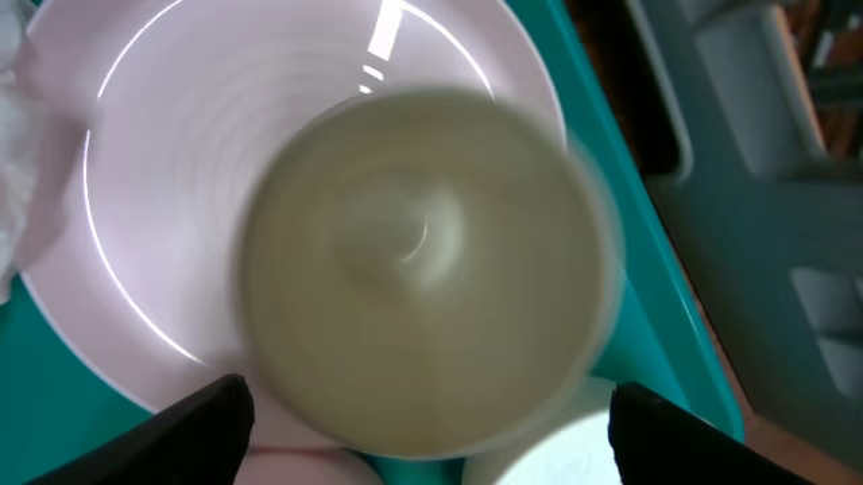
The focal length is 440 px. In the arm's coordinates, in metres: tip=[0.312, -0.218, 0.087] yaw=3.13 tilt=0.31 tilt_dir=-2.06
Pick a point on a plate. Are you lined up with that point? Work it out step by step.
Plate: at (181, 85)
Spot straight below the gripper: (402, 295)
Error right in the image ≈ -0.077 m
Error up in the image ≈ 0.076 m
Image right, in the arm's axes = (cos(yaw), sin(yaw)) = (cos(3.13), sin(3.13)) = (-1.000, 0.012)
Image up, in the arm's axes = (-sin(yaw), cos(yaw)) = (-0.012, -1.000)
Move = error right * image right + error up * image up = -0.077 * (-1.000, 0.012) + 0.076 * (-0.012, -1.000) = (0.076, -0.077) m
New position = tip + move = (0.312, -0.218) + (0.076, -0.077) = (0.388, -0.295) m
Distance to move = sqrt(0.076^2 + (-0.077)^2) = 0.108 m
Lined up (within 0.02 m)? 0.108 >= 0.02, so no
